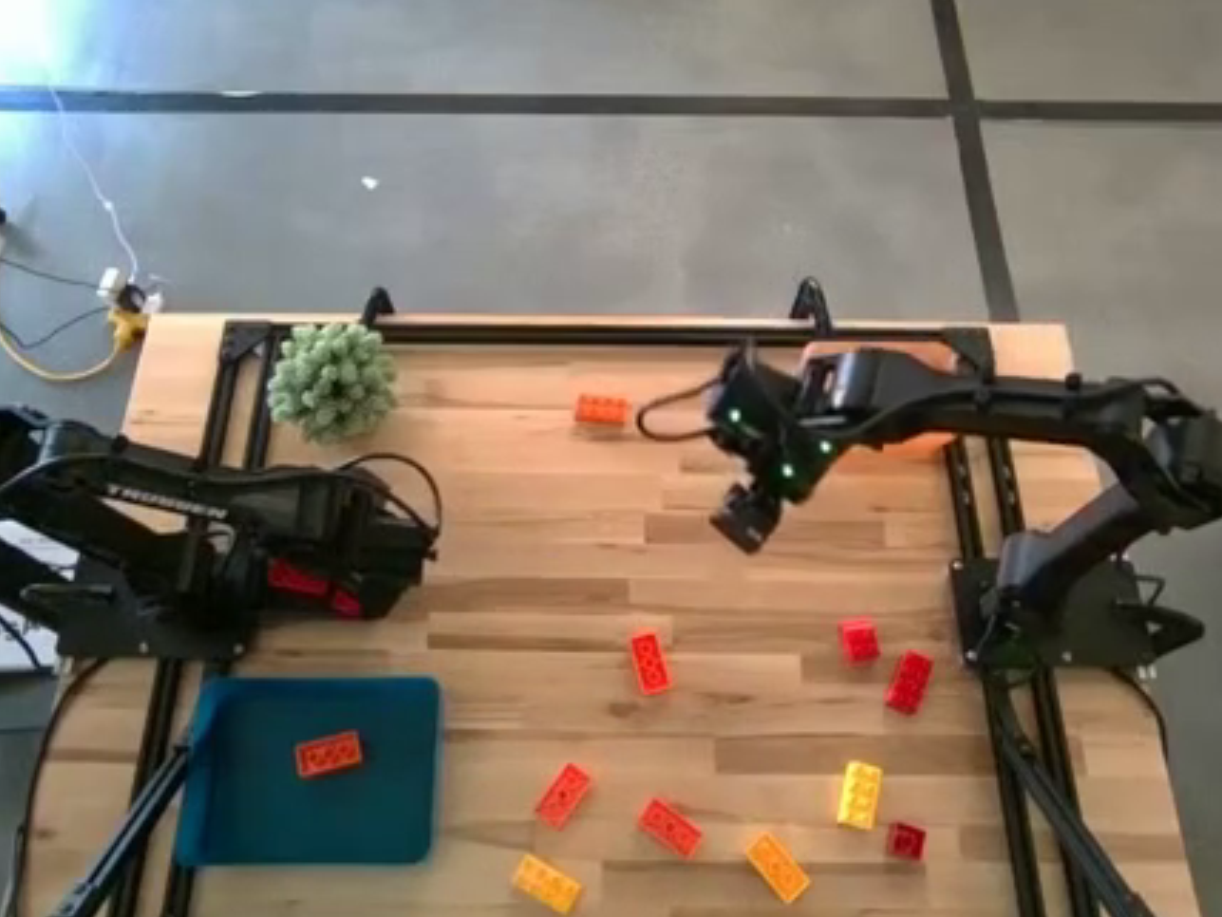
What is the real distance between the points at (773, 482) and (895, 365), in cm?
18.6
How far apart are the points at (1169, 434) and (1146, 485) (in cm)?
5.7
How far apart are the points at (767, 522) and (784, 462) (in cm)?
6.0
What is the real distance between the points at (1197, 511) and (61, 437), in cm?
84.9
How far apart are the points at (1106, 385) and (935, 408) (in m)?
0.119
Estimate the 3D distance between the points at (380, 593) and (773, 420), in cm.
43.7
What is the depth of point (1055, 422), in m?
0.672
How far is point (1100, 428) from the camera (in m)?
0.659
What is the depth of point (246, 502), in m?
0.741
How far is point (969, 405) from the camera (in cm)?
70.1
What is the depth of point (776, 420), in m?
0.797
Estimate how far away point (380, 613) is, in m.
0.938
